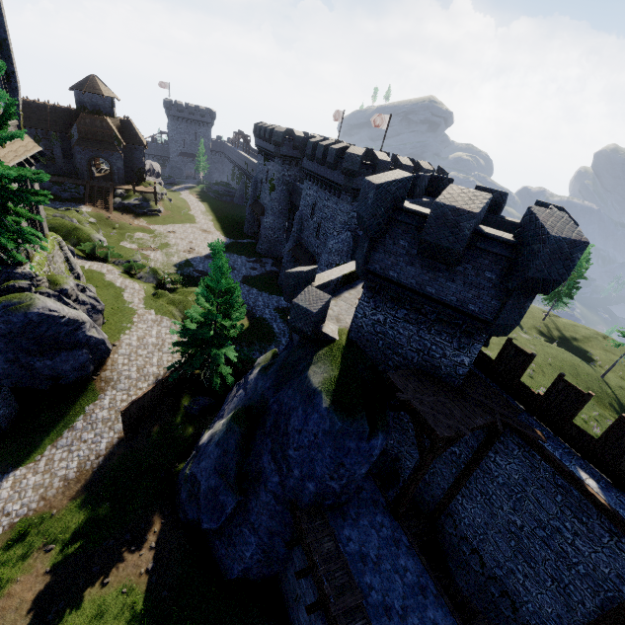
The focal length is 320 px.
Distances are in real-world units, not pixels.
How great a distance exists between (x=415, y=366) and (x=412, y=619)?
811cm

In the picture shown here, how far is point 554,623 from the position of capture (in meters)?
10.7

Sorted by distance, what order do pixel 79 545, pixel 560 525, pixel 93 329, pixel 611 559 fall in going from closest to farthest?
pixel 611 559 < pixel 560 525 < pixel 79 545 < pixel 93 329

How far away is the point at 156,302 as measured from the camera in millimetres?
27709

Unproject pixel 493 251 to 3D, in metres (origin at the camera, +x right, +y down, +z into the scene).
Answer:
(5.52, -1.88, 9.63)

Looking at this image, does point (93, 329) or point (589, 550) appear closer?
point (589, 550)

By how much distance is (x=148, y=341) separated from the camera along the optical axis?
78.1 ft

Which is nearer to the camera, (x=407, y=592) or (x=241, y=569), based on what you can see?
(x=407, y=592)

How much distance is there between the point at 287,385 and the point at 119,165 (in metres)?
52.4

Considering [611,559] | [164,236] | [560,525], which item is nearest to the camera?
[611,559]

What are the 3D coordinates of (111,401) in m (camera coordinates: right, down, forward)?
(-12.57, 5.53, 19.79)

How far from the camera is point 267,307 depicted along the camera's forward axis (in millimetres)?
35507

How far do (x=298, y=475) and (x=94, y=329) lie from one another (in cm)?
1555

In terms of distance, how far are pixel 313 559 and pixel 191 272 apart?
33.9m

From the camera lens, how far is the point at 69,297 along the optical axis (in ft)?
67.2

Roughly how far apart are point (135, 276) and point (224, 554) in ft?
86.6

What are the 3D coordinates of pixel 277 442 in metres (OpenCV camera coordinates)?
(-1.49, 5.63, 13.72)

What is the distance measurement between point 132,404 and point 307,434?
11732 mm

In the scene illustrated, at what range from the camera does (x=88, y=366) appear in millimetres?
19561

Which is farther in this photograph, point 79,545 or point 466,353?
point 79,545

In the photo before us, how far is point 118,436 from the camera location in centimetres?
1852

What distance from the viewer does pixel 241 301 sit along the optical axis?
20474 mm

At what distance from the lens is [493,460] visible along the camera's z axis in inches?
488
